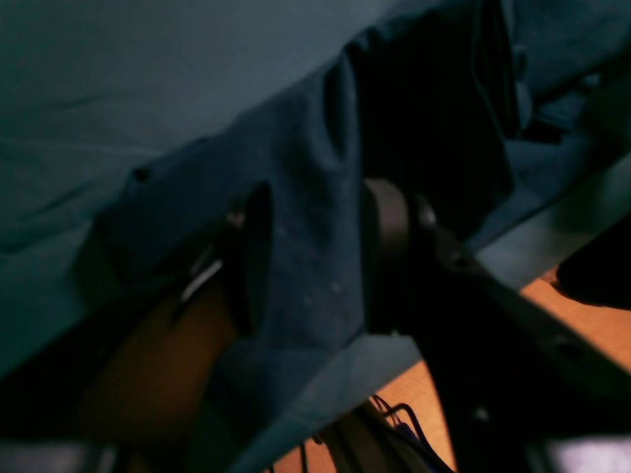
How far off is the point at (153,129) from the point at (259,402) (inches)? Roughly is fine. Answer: About 6 in.
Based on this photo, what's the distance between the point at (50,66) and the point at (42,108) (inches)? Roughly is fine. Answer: About 1 in.
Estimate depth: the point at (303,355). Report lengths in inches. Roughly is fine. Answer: About 8 in.
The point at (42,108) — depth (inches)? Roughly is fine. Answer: About 8 in.
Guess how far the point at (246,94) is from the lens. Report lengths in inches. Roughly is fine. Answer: About 8 in.
